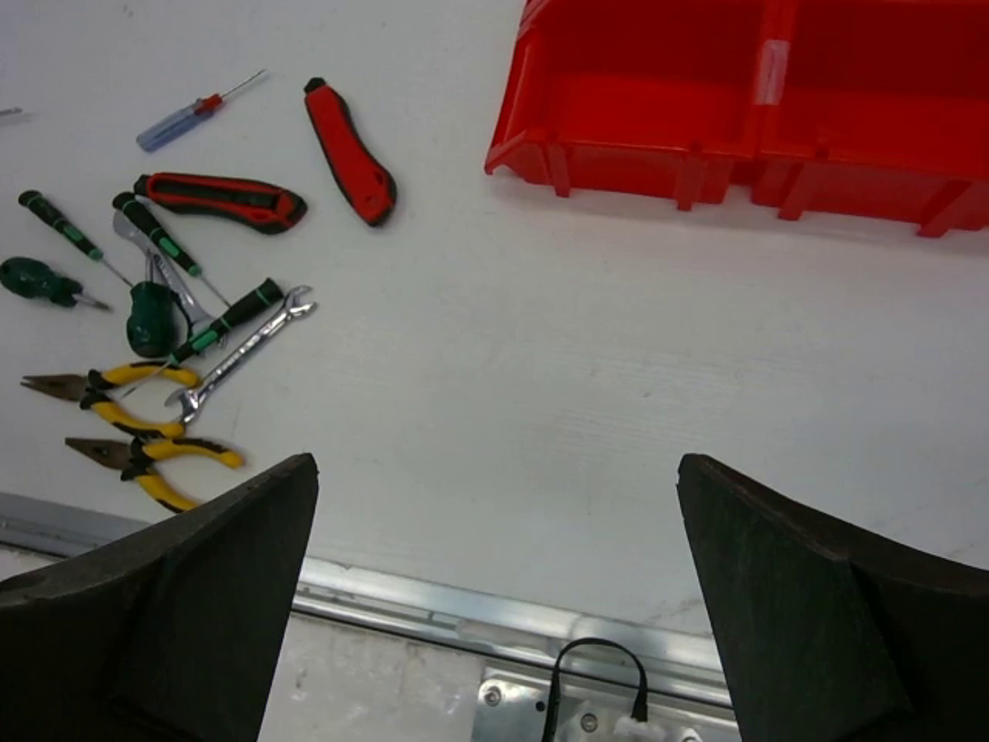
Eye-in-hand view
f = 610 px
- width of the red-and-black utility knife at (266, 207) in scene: 3.1cm.
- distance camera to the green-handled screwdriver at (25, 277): 49.5cm.
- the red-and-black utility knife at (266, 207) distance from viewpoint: 48.1cm.
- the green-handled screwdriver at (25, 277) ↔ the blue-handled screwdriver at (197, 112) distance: 19.8cm.
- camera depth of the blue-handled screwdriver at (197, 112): 52.6cm.
